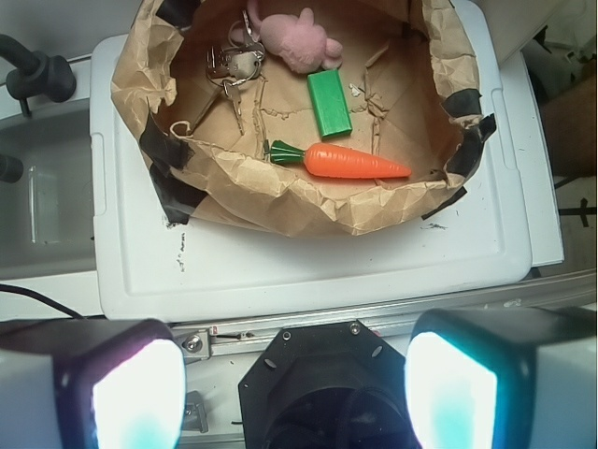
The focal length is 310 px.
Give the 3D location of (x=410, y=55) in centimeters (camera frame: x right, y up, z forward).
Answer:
(12.2, 16.6, 28.6)

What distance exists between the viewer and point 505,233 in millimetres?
288

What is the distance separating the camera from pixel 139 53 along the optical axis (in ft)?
0.679

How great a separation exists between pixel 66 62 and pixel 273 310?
0.364 meters

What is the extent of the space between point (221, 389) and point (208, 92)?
290 millimetres

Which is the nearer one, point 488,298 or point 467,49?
point 467,49

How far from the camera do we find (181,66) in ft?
1.005

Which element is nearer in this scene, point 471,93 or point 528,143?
point 471,93

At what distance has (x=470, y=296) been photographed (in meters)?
0.285

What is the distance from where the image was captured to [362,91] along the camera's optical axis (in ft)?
0.977

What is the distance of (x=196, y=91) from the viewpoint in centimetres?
30.4

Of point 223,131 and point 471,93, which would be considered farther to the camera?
point 223,131

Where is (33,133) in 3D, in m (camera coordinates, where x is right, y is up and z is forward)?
(-0.312, 0.119, 0.357)

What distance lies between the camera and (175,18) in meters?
0.214

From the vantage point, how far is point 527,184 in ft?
0.960

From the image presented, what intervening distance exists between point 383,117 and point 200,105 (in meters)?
0.179

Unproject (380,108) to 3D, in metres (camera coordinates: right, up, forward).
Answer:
(0.093, 0.116, 0.291)

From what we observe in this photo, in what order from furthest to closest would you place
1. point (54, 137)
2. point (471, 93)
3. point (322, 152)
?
point (54, 137)
point (322, 152)
point (471, 93)

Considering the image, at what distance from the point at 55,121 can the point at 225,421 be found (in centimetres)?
39.0

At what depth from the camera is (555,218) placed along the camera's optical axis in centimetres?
29.0

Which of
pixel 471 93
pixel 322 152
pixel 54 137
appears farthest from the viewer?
pixel 54 137

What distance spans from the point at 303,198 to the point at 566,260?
0.312 m

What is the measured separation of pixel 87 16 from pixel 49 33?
2.13 inches
